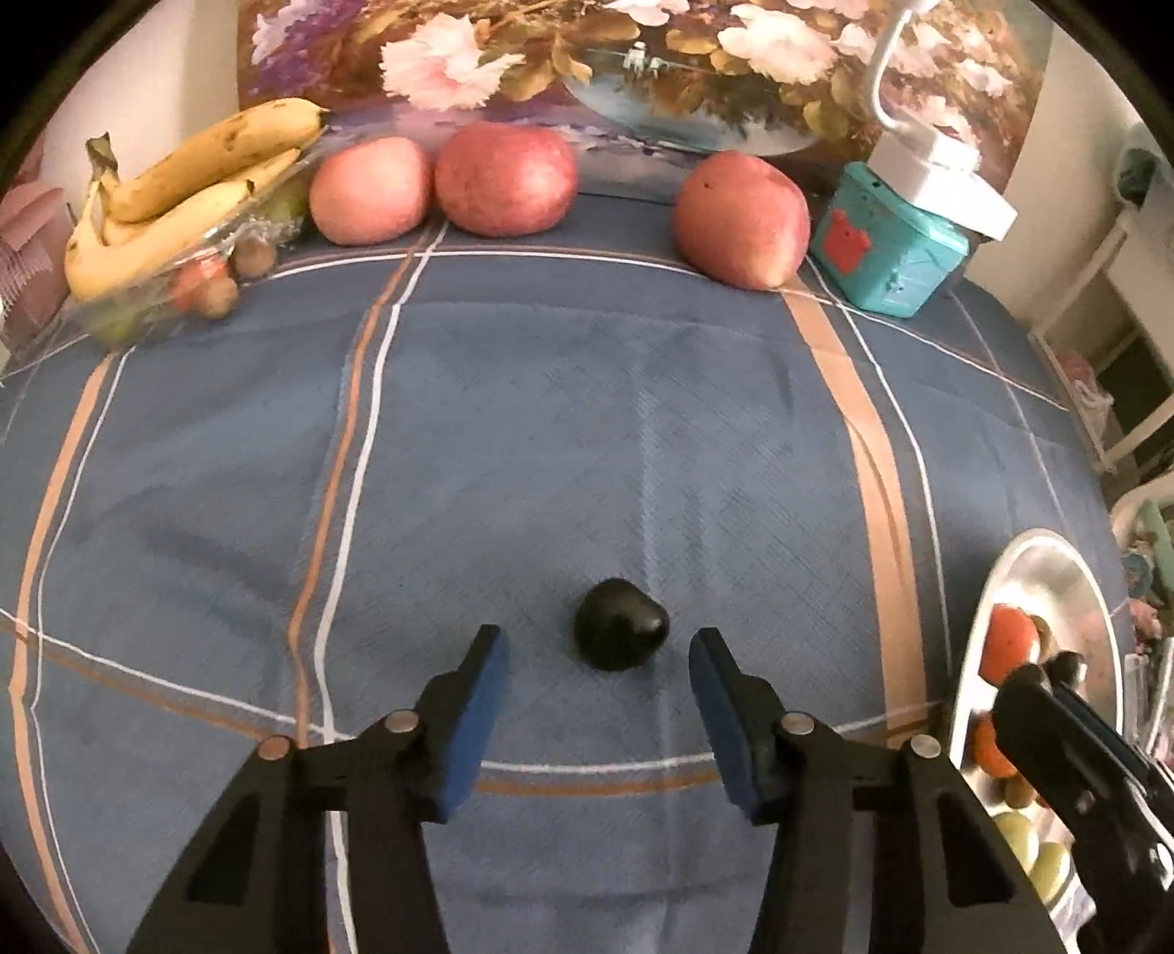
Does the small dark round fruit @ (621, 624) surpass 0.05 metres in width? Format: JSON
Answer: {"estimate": false}
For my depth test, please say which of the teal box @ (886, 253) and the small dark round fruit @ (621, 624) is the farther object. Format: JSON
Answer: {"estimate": "teal box"}
